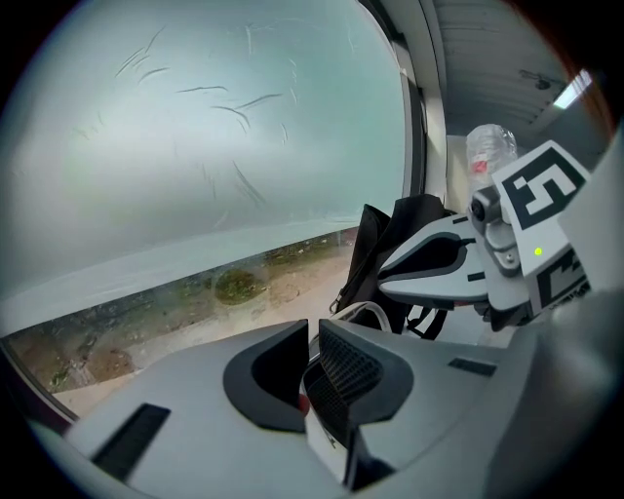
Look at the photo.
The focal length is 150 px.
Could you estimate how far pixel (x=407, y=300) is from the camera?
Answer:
I'd say 11.7 cm.
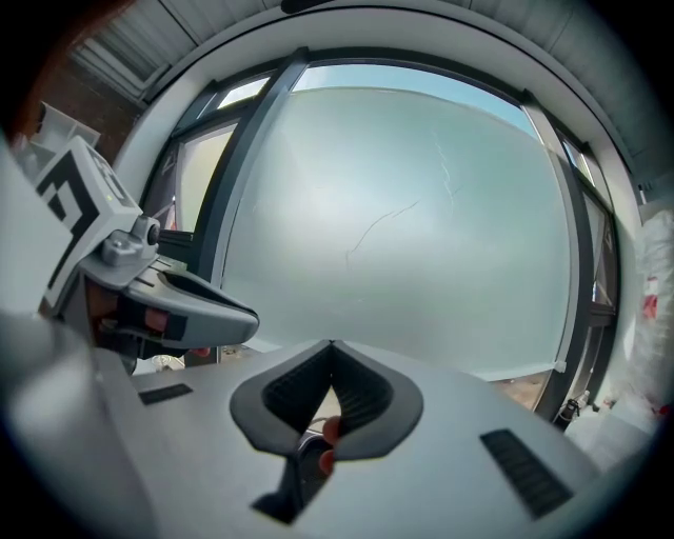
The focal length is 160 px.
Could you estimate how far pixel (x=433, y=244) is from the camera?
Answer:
I'd say 43.6 cm.
